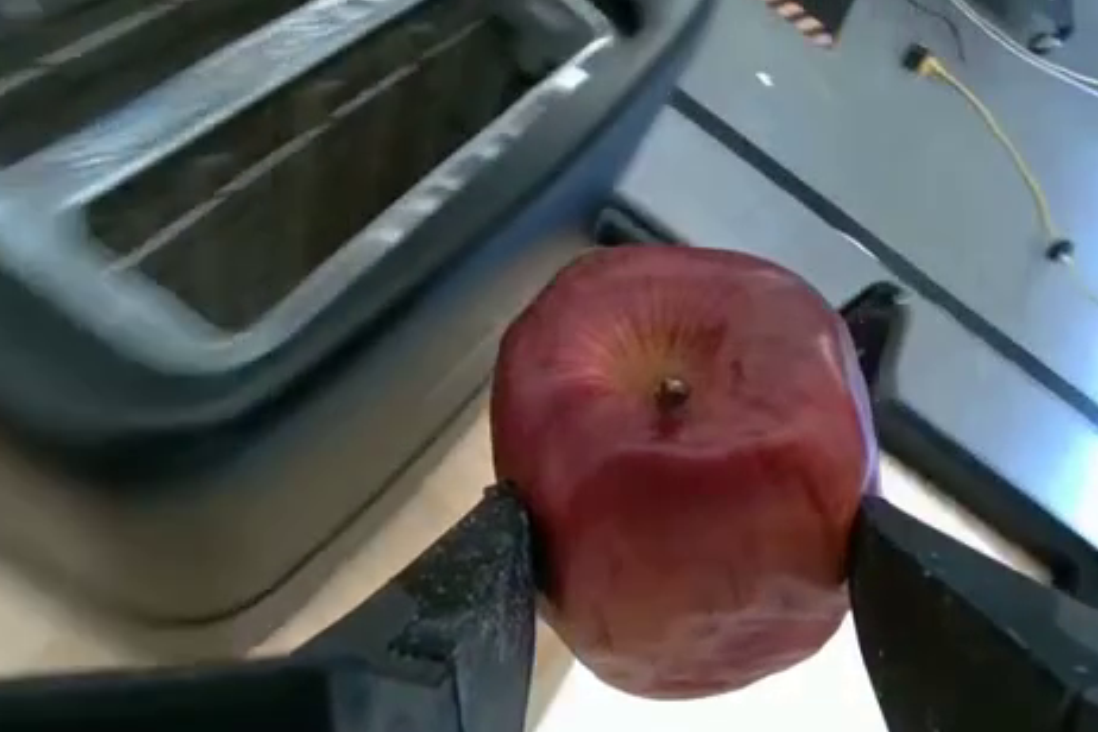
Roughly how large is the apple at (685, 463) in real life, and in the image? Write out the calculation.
True size ≈ 6.5 cm
Edges: (664, 246), (709, 695)
Size in pixels = √((709 − 664)² + (695 − 246)²) = 451 px
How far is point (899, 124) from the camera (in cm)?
211.3
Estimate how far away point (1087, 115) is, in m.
2.63
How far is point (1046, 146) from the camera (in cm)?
241.6
